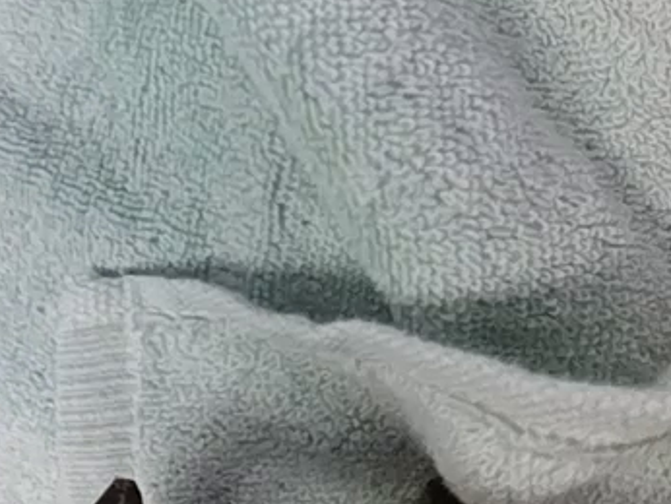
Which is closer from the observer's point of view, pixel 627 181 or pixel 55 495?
pixel 627 181

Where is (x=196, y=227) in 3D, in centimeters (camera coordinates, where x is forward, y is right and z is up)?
(11.1, -2.3, 0.4)

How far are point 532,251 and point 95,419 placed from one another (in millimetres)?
84

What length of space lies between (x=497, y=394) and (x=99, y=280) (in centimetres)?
7.2

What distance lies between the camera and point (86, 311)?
0.118 meters

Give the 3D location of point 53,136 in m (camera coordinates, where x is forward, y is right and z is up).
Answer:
(0.119, -0.054, 0.022)

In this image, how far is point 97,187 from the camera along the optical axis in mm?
116

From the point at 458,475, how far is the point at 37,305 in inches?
3.33

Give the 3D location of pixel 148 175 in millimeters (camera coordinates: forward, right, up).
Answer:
(113, -33, 13)

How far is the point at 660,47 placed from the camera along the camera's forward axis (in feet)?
0.279

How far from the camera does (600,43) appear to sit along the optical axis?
0.088 m

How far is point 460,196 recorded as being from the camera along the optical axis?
0.091 metres

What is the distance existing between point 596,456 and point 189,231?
0.074 m

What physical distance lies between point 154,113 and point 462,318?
63 mm

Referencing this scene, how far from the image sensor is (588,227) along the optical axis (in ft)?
0.294

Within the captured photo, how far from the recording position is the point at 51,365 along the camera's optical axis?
0.400ft

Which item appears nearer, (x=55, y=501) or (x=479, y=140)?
(x=479, y=140)

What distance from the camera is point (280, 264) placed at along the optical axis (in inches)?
4.20

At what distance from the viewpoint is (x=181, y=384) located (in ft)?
0.370

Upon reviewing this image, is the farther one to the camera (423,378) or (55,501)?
(55,501)

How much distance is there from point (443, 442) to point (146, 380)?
0.175 feet
